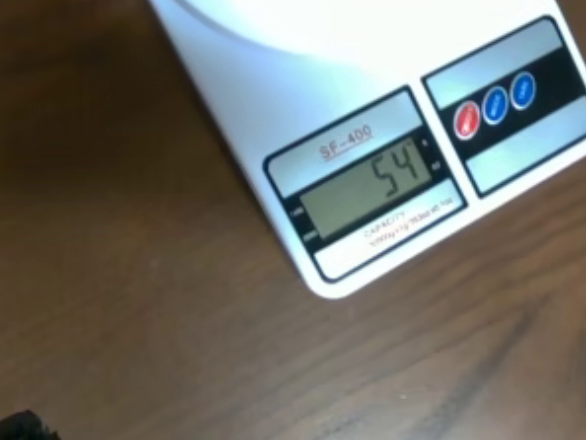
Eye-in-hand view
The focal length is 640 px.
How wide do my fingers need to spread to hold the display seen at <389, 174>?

1.9 cm

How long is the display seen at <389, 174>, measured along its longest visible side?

5.1 cm

